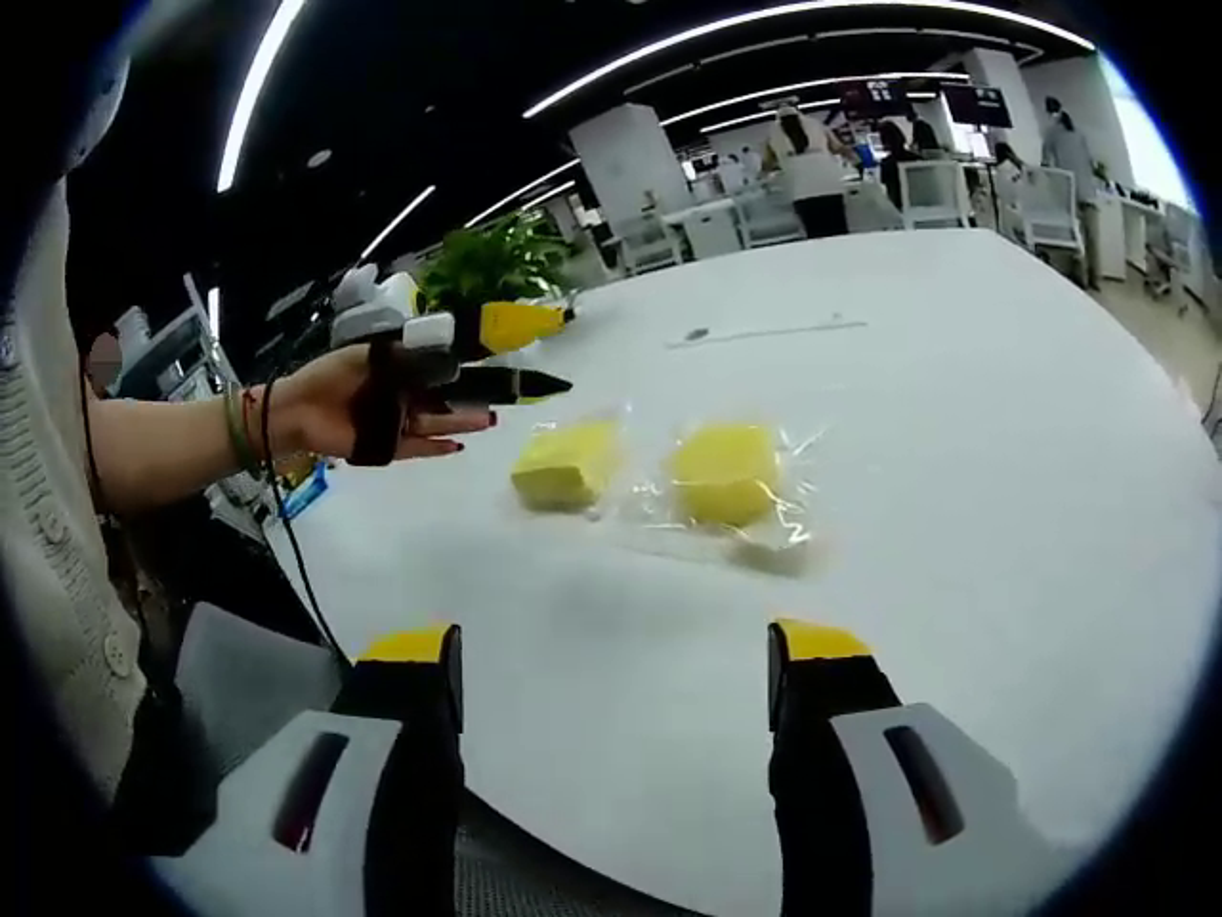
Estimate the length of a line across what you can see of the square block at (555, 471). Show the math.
Real span ≈ 10.8 cm
Endpoints: (512, 482), (619, 455)
Span in the image = √((619 − 512)² + (482 − 455)²) = 110 px
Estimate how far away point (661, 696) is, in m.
0.195
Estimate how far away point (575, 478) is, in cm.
35.3
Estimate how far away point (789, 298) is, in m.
0.576
